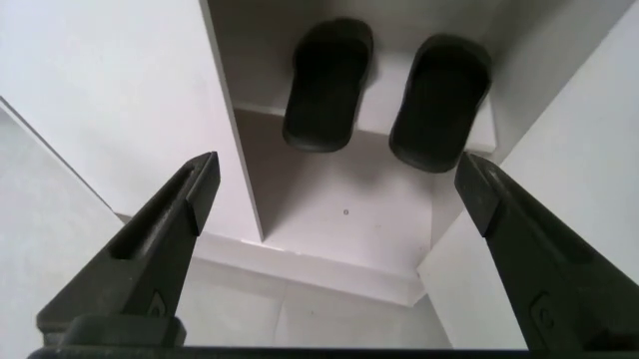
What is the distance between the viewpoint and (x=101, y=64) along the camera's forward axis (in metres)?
0.29

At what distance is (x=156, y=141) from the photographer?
36.0cm

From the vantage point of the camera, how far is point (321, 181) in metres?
0.58

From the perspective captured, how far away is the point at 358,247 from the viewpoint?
20.37 inches

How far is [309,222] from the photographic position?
1.767 feet

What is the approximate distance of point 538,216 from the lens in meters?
0.10

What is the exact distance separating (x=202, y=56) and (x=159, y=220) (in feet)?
0.66

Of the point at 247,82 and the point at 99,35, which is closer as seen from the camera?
the point at 99,35

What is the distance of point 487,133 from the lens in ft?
1.09

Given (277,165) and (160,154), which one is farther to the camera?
(277,165)

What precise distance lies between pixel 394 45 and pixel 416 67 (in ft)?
0.27

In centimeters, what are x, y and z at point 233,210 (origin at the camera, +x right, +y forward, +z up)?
(-11.7, 44.9, -4.6)

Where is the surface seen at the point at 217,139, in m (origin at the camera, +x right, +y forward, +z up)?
(-0.103, 0.332, 0.039)

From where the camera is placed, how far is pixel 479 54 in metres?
0.35

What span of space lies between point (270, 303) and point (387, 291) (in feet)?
0.72

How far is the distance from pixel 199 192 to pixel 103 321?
0.06m

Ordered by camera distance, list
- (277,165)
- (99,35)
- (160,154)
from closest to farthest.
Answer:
(99,35) < (160,154) < (277,165)

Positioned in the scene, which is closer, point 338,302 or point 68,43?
point 68,43

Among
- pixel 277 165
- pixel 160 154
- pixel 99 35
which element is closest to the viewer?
pixel 99 35

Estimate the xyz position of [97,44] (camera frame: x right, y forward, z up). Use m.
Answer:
(-0.185, 0.274, 0.112)

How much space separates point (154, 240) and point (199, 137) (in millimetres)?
270

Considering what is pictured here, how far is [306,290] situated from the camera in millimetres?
628

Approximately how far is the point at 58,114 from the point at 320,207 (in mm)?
370
